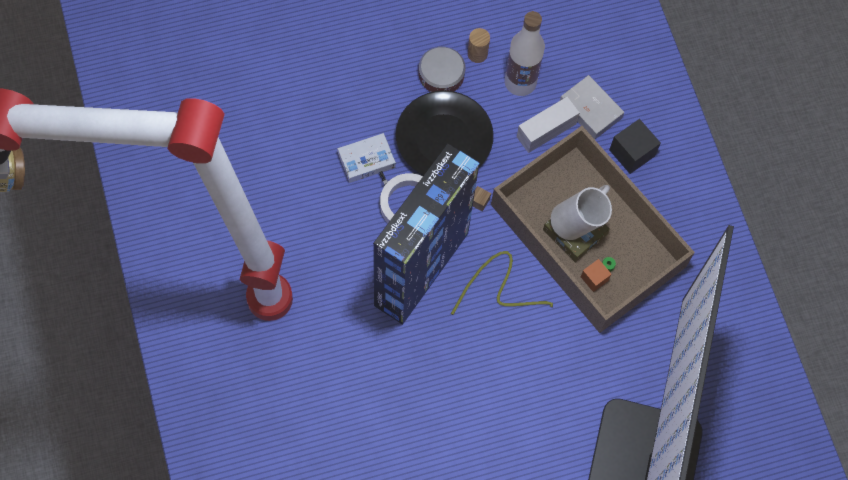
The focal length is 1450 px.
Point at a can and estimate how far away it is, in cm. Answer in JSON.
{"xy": [441, 69], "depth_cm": 262.4}
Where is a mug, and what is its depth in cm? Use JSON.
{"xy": [582, 213], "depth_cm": 252.5}
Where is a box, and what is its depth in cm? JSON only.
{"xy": [594, 107], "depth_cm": 261.3}
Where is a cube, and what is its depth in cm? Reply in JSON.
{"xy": [481, 198], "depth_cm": 254.4}
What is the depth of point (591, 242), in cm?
251.5
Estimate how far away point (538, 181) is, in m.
2.586
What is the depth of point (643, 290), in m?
2.442
